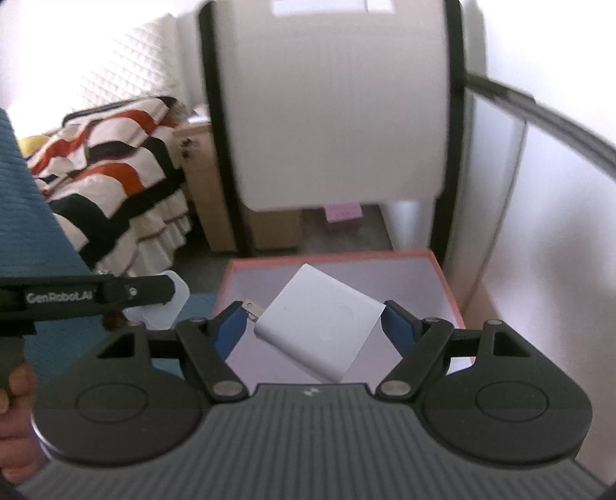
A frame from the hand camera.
Q1. Find out if the spot at pixel (265, 234) is farther than 50 centimeters from the camera
Answer yes or no.
A1. Yes

Q2. Work out how far the spot at pixel (183, 40) is from the camera's viewpoint.
A2. ~95.4 centimeters

Q3. Can you see whether the spot at pixel (252, 427) or the spot at pixel (154, 60) is farther from the camera?
A3. The spot at pixel (154, 60)

Q4. Does the camera see the spot at pixel (298, 349) at a greater distance than the spot at pixel (290, 73)? Answer yes or no.
A4. No

Q5. For this image, determine the depth of the spot at pixel (197, 118).
A5. ~87.7 centimeters

